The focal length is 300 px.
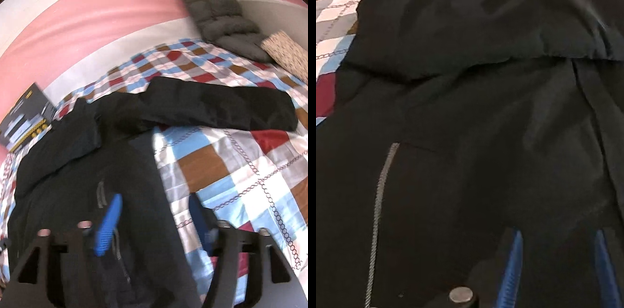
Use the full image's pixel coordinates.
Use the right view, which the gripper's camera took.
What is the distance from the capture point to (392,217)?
19.2 centimetres

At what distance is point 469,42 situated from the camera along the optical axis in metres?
0.262

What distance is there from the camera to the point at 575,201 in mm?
182

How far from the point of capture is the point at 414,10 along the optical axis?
297 millimetres

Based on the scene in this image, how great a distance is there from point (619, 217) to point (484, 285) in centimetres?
12.7

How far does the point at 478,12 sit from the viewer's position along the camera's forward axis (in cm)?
29.0

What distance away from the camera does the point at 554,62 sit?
269 mm

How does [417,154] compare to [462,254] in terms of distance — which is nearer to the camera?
[462,254]

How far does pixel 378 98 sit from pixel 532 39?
14.4 cm

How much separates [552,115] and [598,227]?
0.094 metres

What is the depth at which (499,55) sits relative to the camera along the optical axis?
0.259 metres

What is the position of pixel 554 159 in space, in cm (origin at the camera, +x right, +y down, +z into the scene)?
(5.7, 0.3, 19.9)

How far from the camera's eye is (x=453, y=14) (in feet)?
0.954

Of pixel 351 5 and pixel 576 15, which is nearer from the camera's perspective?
pixel 576 15

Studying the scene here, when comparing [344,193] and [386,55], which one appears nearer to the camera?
[344,193]

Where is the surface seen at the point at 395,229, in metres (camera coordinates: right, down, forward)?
(-0.050, 0.047, 0.188)

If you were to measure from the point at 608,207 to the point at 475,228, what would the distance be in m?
0.085
